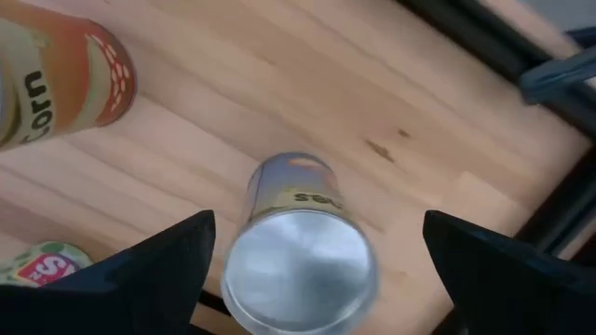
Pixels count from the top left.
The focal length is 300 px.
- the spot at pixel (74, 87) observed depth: 0.140 m
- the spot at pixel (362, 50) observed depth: 0.210 m
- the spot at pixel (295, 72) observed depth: 0.211 m
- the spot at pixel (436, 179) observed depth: 0.236 m
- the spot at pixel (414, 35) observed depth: 0.209 m
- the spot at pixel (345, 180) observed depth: 0.232 m
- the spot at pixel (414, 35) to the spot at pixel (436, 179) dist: 0.108 m
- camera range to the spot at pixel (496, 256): 0.074 m
